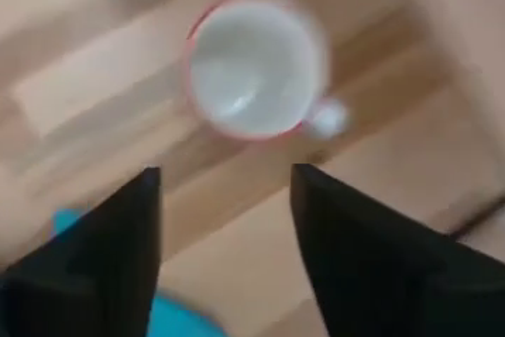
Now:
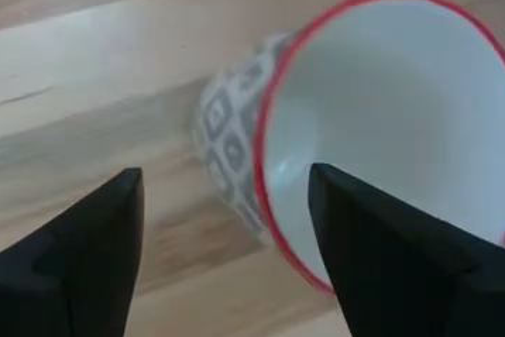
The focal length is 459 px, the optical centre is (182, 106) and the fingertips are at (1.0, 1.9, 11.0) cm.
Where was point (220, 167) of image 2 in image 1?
[200, 107]
